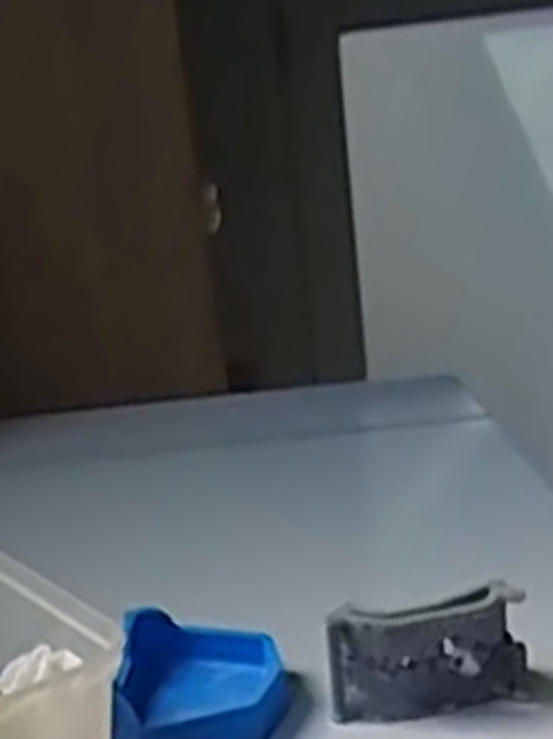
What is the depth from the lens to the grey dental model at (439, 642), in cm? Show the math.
Opposite edges: (329, 677), (525, 646)
Real size across the view ≈ 7.2 cm
Apparent size = √((525 − 329)² + (677 − 646)²) = 198 px
Focal length ≈ 1400 px
Distance from the camera = focal length × real size / apparent size = 1400 × 7.2 / 198 = 50.9 cm
